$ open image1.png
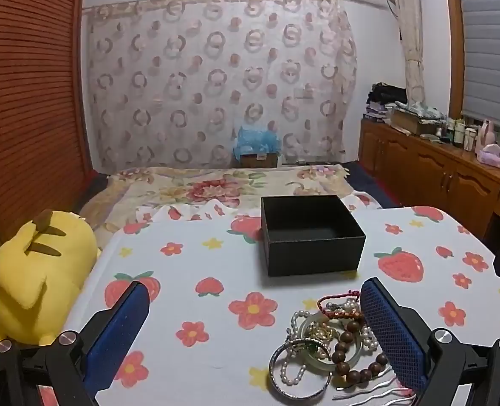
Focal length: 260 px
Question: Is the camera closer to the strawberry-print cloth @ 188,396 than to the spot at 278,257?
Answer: yes

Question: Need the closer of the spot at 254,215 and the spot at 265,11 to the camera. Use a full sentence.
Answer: Of the spot at 254,215 and the spot at 265,11, the lower depth value goes to the spot at 254,215.

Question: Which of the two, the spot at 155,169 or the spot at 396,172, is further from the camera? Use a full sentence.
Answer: In this photo, of the spot at 155,169 and the spot at 396,172, the more distant one is the spot at 396,172.

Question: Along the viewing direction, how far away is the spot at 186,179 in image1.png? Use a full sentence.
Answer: The distance between the lens and the spot at 186,179 in image1.png is 1.43 m.

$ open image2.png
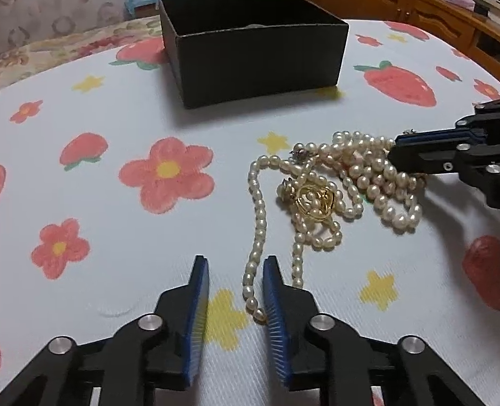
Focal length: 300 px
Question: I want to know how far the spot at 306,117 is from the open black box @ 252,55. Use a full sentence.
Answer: The spot at 306,117 and the open black box @ 252,55 sit about 0.06 m from each other.

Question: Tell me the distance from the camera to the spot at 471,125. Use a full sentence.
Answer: The z-distance from the camera to the spot at 471,125 is 0.14 m.

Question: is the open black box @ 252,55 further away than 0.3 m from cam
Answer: no

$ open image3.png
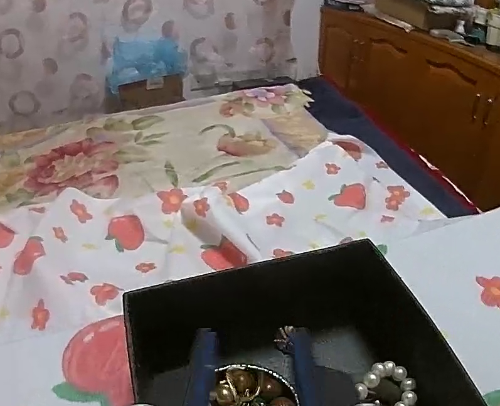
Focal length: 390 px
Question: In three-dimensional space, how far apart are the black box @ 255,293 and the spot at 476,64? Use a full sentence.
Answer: In the real scene, the black box @ 255,293 and the spot at 476,64 are separated by 1.42 m, point to point.

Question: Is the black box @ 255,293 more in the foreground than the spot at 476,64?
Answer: yes

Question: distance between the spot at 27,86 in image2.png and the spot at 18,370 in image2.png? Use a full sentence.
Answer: Measured in 3D, the distance from the spot at 27,86 in image2.png to the spot at 18,370 in image2.png is 0.28 m.

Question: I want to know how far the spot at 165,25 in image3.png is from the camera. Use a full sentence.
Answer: As far as I can tell, the spot at 165,25 in image3.png is 1.76 m from the camera.

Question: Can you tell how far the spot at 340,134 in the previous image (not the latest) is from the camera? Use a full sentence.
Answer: The camera sees the spot at 340,134 in the previous image (not the latest) at a depth of 0.19 m.

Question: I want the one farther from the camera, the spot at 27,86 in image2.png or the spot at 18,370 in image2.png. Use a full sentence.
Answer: Between the spot at 27,86 in image2.png and the spot at 18,370 in image2.png, the more distant from the lens is the spot at 27,86 in image2.png.

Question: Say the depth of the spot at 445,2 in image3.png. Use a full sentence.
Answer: As far as I can tell, the spot at 445,2 in image3.png is 1.30 m from the camera.

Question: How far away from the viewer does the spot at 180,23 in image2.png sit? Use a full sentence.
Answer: In camera coordinates, the spot at 180,23 in image2.png has a depth of 0.25 m.

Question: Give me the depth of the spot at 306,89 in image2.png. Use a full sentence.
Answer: The spot at 306,89 in image2.png appears at a camera distance of 0.23 m.

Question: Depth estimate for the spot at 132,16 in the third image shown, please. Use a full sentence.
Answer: The depth of the spot at 132,16 in the third image shown is 1.67 m.

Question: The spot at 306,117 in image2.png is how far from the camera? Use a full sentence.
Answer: The camera is separated from the spot at 306,117 in image2.png by 0.20 m.

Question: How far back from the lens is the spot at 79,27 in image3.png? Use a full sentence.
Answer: As far as I can tell, the spot at 79,27 in image3.png is 1.59 m from the camera.

